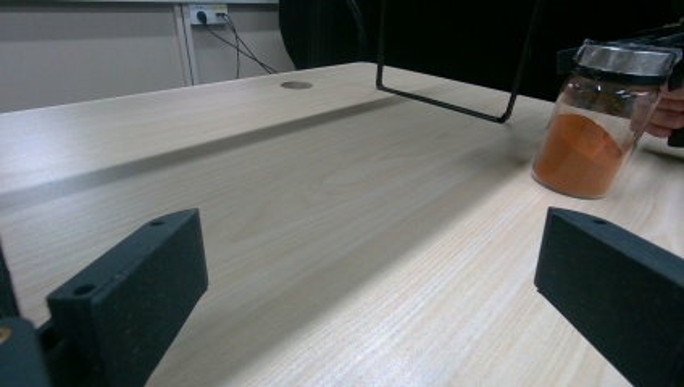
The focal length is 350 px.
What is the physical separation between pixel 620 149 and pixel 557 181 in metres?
0.040

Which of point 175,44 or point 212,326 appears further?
point 175,44

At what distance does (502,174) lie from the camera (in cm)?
26.7

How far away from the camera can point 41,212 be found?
198 millimetres

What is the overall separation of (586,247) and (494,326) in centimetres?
7.7

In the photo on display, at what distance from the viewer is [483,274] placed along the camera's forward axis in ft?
0.557

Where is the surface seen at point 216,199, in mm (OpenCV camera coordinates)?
(-77, 3, 216)

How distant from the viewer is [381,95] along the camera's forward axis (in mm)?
459

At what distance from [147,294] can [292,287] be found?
0.302 feet

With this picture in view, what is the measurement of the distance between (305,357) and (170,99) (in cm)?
36.2

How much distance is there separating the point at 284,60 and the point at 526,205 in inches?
72.31

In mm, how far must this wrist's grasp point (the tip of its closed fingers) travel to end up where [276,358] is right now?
63

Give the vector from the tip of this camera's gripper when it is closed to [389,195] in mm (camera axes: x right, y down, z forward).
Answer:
(22, -6, 116)

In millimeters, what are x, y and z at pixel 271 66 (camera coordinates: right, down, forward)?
(-365, -666, 1827)

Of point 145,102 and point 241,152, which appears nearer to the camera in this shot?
point 241,152

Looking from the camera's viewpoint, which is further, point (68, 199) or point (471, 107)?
point (471, 107)

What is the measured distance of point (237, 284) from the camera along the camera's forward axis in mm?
156

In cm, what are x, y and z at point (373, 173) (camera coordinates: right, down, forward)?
(2.3, -1.5, 25.8)

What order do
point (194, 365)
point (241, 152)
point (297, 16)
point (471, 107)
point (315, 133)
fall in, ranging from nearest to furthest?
1. point (194, 365)
2. point (241, 152)
3. point (315, 133)
4. point (471, 107)
5. point (297, 16)

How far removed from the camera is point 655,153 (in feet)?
1.070

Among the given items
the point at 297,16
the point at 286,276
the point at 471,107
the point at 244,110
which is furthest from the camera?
the point at 297,16

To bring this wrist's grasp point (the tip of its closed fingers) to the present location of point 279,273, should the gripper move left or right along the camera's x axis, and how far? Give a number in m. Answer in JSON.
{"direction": "left", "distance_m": 0.038}

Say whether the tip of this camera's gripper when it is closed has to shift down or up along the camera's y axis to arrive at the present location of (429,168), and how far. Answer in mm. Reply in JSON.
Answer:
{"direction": "up", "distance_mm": 27}

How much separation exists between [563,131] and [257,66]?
1753 mm

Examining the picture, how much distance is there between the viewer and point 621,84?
203 millimetres

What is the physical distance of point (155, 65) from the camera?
4.837ft

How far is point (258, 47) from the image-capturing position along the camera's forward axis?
174.5 centimetres
